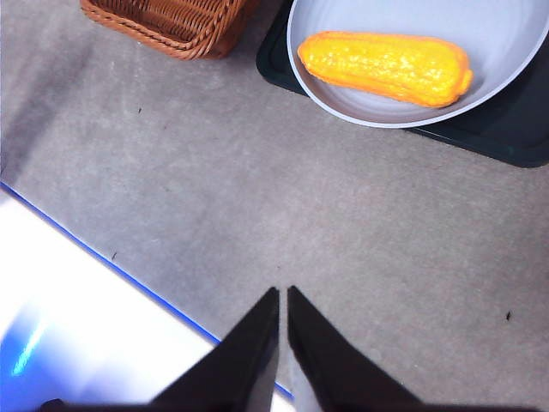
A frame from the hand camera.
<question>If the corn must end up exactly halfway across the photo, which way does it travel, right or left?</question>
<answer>left</answer>
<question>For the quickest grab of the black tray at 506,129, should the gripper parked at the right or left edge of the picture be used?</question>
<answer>right</answer>
